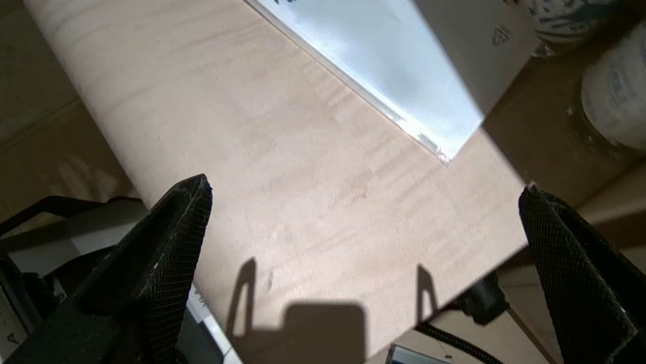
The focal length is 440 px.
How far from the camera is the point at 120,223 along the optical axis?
77.3cm

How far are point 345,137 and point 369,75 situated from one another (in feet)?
0.153

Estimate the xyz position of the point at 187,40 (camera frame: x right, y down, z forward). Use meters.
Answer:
(-0.089, -0.093, 0.293)

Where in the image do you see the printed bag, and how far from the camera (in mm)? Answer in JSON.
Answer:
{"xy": [382, 38], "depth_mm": 301}

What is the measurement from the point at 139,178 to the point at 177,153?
0.098 ft

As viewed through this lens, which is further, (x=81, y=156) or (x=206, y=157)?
(x=81, y=156)

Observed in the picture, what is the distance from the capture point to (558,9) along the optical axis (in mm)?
255

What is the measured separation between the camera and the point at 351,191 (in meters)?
0.272

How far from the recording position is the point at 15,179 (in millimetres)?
1069

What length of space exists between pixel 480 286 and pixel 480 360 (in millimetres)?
846

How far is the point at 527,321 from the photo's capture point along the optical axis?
3.174 ft

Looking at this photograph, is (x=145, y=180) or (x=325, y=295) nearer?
(x=325, y=295)

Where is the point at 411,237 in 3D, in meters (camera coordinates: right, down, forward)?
(0.055, 0.034, 0.266)

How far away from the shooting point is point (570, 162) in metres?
0.284

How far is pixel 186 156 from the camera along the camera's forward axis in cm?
27.3

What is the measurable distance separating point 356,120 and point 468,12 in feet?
0.365

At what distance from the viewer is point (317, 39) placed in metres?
0.298

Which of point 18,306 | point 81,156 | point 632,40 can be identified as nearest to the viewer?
point 632,40
